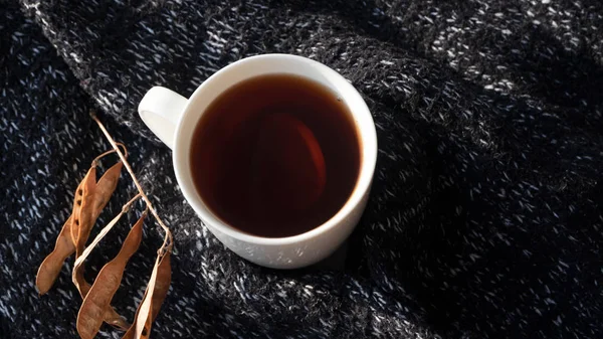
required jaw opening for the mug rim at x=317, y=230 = 8.2 centimeters
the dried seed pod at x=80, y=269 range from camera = 47.6 centimeters
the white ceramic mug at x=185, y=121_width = 8.4 centimeters
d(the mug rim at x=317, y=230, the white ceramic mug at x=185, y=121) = 7.3 centimeters
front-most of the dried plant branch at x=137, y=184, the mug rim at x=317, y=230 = the mug rim
